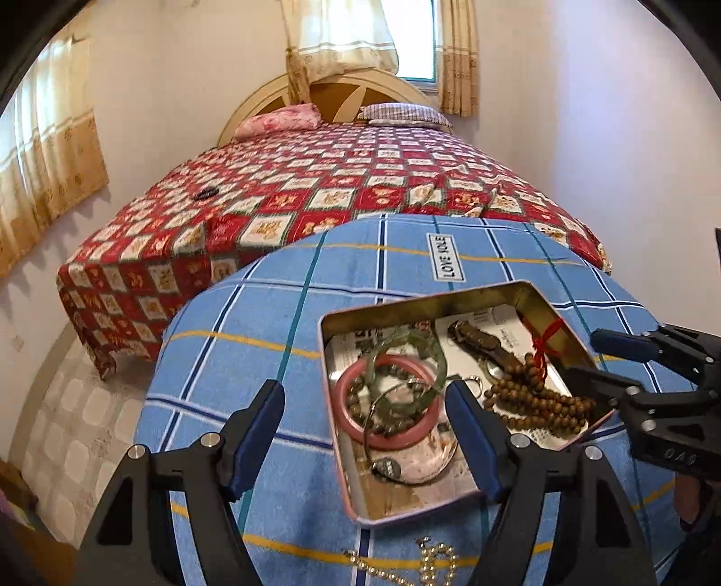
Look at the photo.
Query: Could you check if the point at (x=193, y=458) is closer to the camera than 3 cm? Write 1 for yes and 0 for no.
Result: 0
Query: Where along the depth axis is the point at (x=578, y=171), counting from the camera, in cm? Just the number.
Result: 117.4
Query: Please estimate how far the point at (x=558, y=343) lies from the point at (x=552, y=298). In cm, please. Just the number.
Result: 9.7
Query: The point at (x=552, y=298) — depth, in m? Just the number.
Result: 0.271
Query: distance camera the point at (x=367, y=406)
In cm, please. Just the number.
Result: 18.8
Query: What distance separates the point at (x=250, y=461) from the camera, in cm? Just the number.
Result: 7.4
